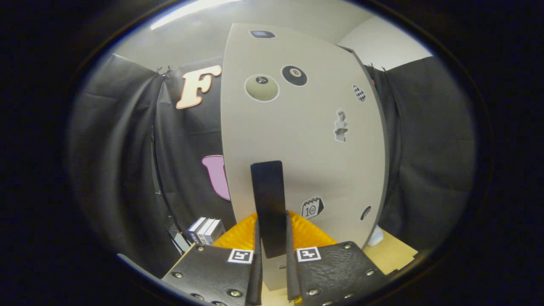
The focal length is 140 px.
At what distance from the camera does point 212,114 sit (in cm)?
65.5

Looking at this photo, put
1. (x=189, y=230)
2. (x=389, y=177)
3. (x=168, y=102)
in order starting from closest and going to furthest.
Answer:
(x=189, y=230) → (x=168, y=102) → (x=389, y=177)

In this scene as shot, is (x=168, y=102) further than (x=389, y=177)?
No

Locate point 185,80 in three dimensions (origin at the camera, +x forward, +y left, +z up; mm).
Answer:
(611, 569, 565)

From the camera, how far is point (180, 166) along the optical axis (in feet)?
2.155

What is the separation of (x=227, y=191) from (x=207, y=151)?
262 millimetres

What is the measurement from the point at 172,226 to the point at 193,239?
44.9 cm

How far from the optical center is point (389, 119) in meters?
0.776

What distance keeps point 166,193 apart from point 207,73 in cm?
87.7

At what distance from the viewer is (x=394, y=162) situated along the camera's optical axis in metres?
0.819

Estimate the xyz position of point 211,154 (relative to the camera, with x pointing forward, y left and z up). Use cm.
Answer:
(67.4, 33.7, 2.6)

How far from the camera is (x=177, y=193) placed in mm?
655

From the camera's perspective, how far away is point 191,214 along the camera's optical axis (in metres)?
0.676

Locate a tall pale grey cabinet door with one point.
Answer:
(297, 140)

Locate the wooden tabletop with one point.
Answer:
(391, 254)

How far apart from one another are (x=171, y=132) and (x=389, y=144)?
1491 mm

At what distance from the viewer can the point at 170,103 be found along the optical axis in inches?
24.25

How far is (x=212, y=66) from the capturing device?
24.37 inches
